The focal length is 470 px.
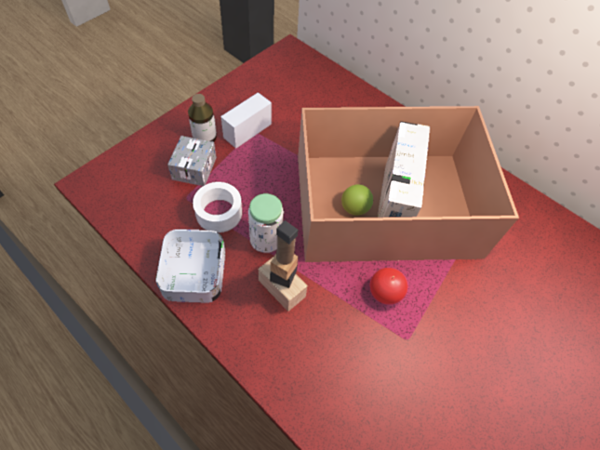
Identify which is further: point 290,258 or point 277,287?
point 277,287

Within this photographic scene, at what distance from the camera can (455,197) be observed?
114.6 centimetres

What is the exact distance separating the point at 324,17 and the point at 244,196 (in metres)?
0.64

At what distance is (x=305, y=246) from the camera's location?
1015mm

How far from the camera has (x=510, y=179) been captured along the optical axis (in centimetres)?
118.9

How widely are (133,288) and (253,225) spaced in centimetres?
102.9

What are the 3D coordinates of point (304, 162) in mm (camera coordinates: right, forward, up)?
(9, 1004, 135)

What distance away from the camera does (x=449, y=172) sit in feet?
3.89

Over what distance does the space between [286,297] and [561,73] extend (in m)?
0.74

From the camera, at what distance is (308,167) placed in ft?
3.14

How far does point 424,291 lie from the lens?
101.3cm

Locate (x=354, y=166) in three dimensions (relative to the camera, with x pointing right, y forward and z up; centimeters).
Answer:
(13.6, 117.9, 14.6)

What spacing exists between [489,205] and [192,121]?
27.93 inches

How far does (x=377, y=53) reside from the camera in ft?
4.34

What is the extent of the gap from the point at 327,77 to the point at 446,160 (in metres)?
0.42

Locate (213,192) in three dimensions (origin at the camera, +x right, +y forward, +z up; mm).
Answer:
(-203, 1080, 75)

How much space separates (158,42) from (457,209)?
2093 millimetres

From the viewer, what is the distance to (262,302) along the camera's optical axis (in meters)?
0.98

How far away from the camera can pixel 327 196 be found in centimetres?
112.6
